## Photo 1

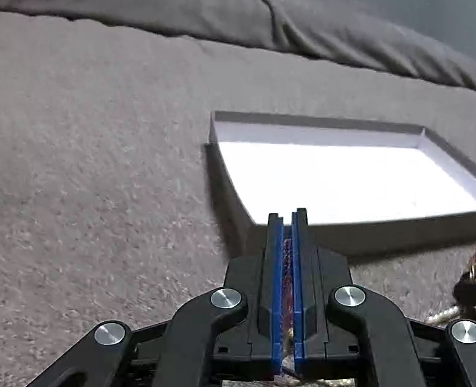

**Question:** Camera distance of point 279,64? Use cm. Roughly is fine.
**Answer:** 70

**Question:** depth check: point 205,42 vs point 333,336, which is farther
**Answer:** point 205,42

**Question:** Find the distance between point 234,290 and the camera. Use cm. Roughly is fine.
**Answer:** 9

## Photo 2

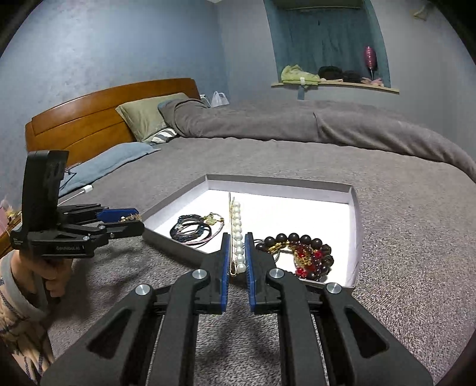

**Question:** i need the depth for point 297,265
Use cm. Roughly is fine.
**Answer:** 18

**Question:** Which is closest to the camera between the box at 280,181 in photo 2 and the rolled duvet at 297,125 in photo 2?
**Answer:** box

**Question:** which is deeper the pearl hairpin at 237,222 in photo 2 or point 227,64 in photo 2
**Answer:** point 227,64 in photo 2

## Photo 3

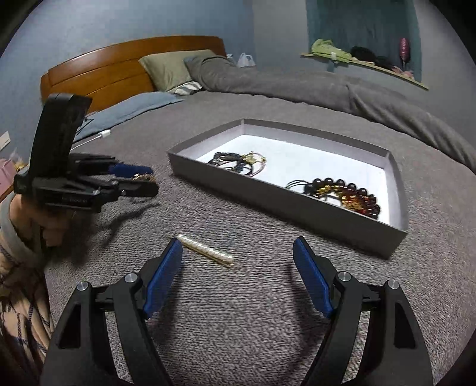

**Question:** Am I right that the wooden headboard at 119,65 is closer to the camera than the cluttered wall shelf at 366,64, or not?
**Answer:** Yes

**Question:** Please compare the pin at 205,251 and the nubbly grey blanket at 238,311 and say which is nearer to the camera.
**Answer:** nubbly grey blanket

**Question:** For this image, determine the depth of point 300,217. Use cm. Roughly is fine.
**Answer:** 16

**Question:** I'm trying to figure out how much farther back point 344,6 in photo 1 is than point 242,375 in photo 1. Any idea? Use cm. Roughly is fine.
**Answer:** 112

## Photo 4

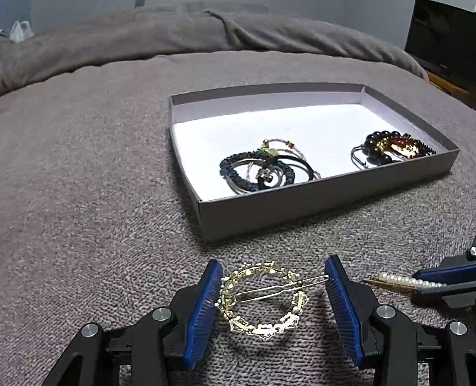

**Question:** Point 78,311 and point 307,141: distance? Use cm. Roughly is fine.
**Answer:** 25

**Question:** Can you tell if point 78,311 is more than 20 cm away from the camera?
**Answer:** No

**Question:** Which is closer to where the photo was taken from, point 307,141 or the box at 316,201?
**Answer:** box at 316,201

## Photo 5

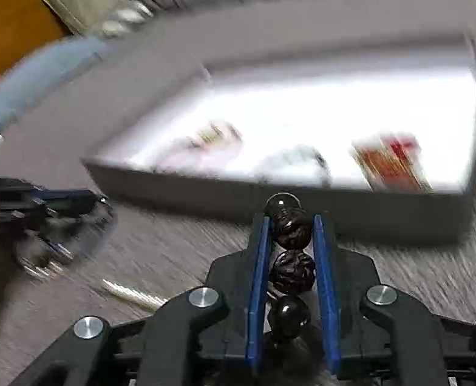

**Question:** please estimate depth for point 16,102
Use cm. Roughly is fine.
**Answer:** 84

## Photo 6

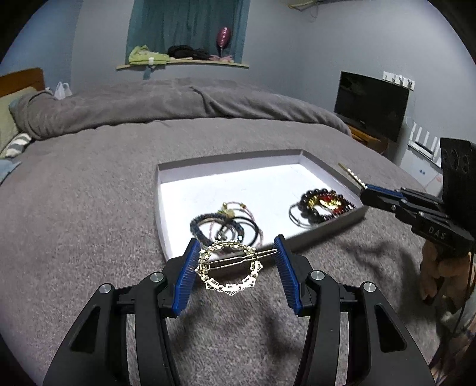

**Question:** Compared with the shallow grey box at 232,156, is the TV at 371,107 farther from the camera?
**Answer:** Yes

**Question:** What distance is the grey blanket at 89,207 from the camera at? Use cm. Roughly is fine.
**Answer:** 21

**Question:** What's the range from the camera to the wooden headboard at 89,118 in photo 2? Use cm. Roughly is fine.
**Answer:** 93

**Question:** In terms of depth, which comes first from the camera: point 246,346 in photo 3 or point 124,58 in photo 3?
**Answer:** point 246,346 in photo 3

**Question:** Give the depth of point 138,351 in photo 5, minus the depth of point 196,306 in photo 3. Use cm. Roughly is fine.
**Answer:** -3

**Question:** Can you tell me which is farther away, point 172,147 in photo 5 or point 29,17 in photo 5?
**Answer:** point 29,17 in photo 5

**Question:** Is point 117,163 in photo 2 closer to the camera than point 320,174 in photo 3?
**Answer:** No

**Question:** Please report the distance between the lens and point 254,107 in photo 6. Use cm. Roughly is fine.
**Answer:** 69

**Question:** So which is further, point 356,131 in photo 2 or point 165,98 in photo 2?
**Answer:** point 165,98 in photo 2

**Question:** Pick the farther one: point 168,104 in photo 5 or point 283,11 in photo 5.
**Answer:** point 283,11 in photo 5

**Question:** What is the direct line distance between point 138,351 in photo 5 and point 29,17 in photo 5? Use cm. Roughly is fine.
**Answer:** 154

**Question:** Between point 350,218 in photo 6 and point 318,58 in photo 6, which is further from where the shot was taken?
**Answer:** point 318,58 in photo 6

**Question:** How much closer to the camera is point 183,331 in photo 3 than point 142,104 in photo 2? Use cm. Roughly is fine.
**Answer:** 107

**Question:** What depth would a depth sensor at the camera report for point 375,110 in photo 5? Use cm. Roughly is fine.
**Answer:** 26

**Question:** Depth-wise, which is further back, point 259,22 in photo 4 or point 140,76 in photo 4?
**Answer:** point 259,22 in photo 4

